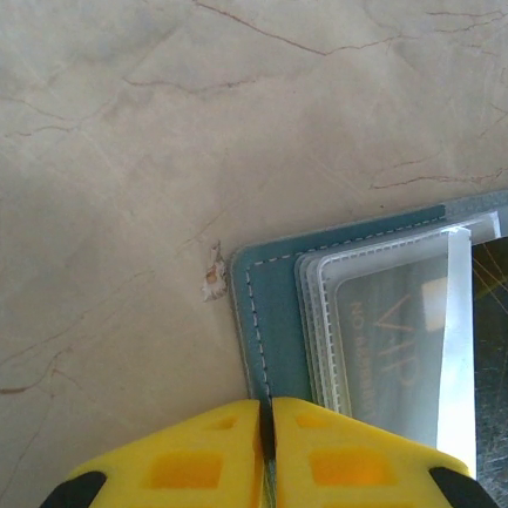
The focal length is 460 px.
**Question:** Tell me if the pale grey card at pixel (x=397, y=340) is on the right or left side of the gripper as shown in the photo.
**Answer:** right

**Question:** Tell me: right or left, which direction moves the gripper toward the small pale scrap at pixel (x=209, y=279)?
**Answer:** left

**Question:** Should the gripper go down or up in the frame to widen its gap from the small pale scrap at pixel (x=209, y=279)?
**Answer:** down

